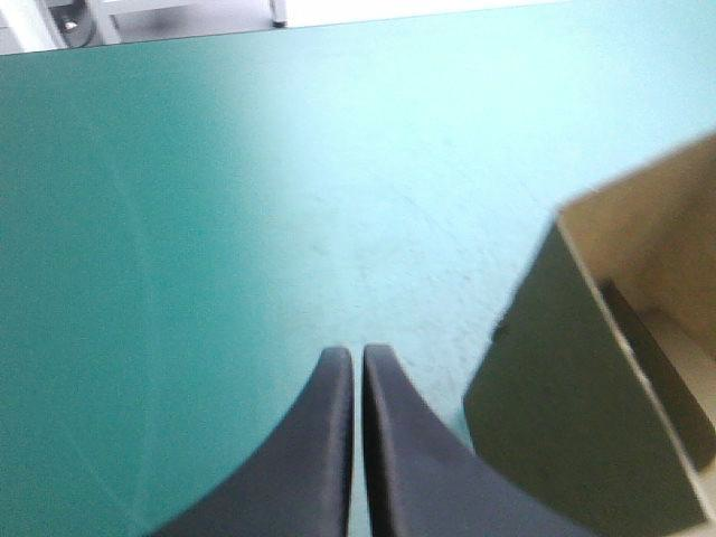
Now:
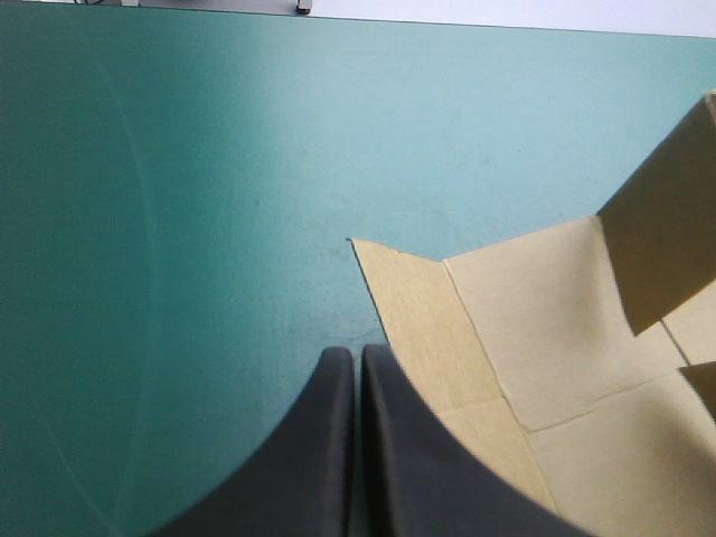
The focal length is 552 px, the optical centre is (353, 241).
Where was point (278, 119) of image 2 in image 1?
[250, 131]
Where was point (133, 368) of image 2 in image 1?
[139, 371]
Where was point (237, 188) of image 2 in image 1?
[219, 199]
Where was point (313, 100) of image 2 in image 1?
[282, 109]
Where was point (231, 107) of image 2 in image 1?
[206, 126]
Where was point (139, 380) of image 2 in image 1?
[145, 382]
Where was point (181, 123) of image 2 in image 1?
[162, 147]
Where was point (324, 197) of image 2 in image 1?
[300, 197]
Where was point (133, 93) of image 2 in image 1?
[115, 125]
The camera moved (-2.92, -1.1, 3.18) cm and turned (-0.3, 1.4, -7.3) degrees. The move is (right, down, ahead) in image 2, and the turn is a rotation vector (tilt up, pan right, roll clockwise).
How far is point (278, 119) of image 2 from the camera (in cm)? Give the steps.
Match in image 1: (250, 131)
Lens distortion: small
Without the rotation = (250, 131) rotated by (0.3, -1.4, 7.3) degrees = (251, 114)
Parallax in x = 251 - 278 = -27 px
Pixels from centre = 251 - 353 = -102 px
Depth = (focal length * move right - pixels from centre * move ahead) / parallax = (552 * (-2.92) - (-102) * 3.18) / (-27) = (-1611.84 - (-324.36)) / (-27) = -1287.48 / (-27) = 47.7 cm
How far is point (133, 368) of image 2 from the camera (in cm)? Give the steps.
Match in image 1: (139, 371)
Lens distortion: small
Without the rotation = (139, 371) rotated by (0.3, -1.4, 7.3) degrees = (109, 340)
Parallax in y = 340 - 368 = -28 px
Pixels from centre = 340 - 241 = 99 px
Depth = (focal length * move down - pixels from centre * move ahead) / parallax = (552 * (-1.1) - 99 * 3.18) / (-28) = (-607.2 - 314.82) / (-28) = -922.02 / (-28) = 32.9 cm
